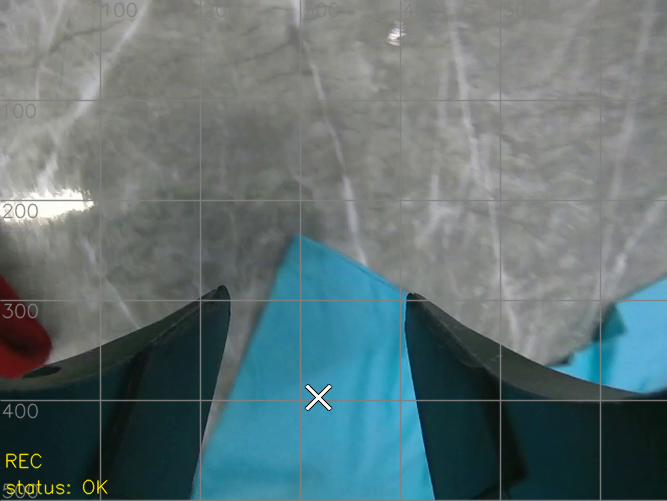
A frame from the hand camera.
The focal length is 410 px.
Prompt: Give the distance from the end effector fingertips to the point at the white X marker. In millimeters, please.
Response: 109 mm

